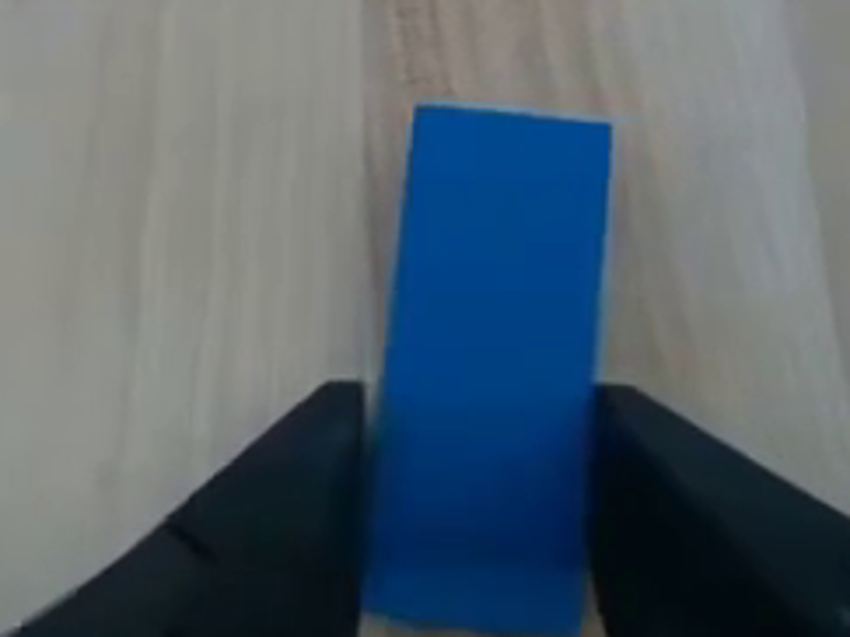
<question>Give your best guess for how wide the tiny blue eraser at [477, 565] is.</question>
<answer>1.9 cm</answer>
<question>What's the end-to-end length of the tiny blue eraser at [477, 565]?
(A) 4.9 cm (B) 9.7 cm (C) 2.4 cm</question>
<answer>(A)</answer>
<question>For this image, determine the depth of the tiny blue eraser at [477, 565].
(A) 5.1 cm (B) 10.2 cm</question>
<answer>(B)</answer>
